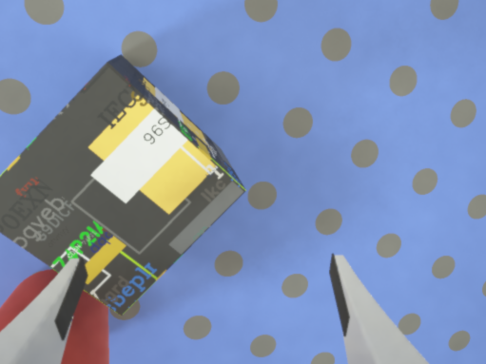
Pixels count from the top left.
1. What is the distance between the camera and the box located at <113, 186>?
around 0.146 meters
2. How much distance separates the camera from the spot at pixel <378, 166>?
around 0.236 meters
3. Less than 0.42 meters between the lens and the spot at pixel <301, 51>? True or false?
true
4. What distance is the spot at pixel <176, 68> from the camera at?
around 0.200 meters
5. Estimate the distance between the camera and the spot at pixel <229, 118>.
around 0.212 meters
